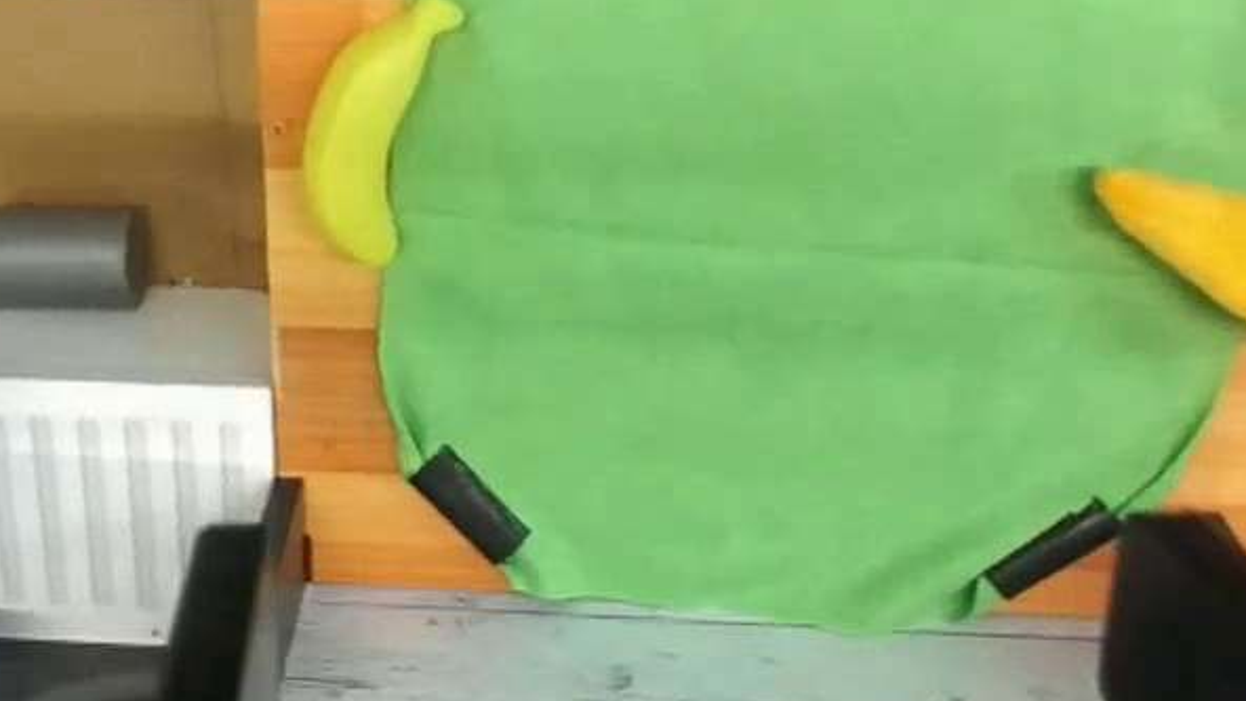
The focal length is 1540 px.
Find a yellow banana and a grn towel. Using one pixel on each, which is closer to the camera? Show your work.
Yellow banana: at (377, 70), depth ≈ 48.3 cm
Grn towel: at (788, 344), depth ≈ 53.2 cm
Compare the depths: 48.3 < 53.2
Closer: yellow banana
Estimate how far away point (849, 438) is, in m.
0.545
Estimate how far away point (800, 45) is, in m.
0.494
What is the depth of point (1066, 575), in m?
0.565
